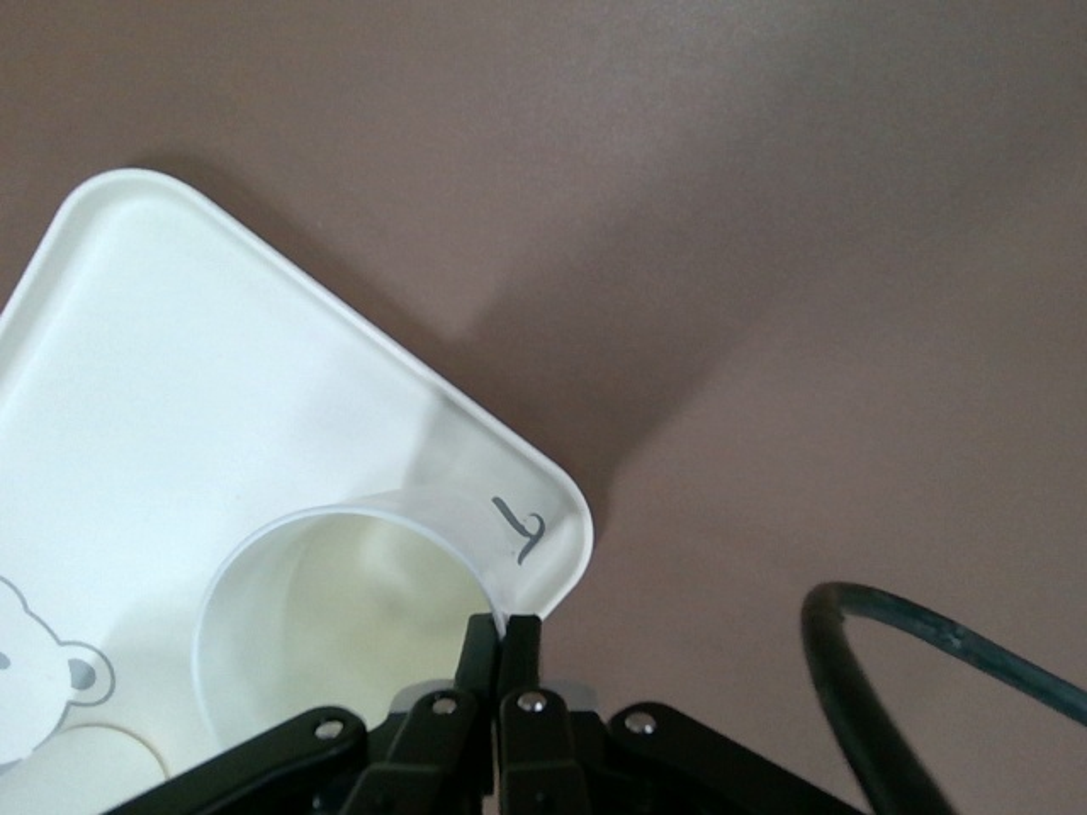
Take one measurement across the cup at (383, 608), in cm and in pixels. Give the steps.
Physical size: about 7.8 cm
Edges: (194, 647), (512, 583)
Size in the image = sqrt((512 - 194)^2 + (647 - 583)^2) = 324 px
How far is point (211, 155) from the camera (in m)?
0.219
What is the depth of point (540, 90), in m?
0.211
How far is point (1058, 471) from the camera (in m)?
0.237
